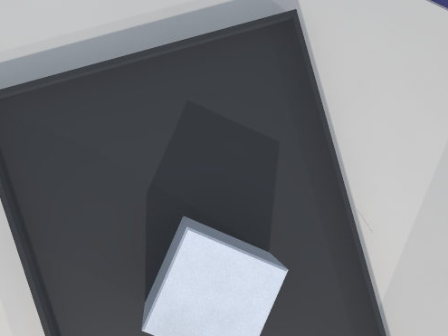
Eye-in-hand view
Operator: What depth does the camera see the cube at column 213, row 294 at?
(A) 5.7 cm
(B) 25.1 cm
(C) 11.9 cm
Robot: (B)
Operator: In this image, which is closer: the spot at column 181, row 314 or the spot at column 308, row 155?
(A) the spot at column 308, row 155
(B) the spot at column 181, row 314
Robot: (B)
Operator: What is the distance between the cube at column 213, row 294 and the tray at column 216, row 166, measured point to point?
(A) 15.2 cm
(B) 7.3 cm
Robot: (B)
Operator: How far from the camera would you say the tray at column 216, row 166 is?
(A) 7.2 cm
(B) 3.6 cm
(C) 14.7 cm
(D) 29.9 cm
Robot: (D)
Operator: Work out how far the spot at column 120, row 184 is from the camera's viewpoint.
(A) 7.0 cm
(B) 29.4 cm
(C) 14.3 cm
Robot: (B)
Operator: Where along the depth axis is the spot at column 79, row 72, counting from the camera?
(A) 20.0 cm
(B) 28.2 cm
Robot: (B)
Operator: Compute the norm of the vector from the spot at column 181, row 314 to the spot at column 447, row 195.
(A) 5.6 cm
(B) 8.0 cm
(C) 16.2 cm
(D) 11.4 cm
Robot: (C)
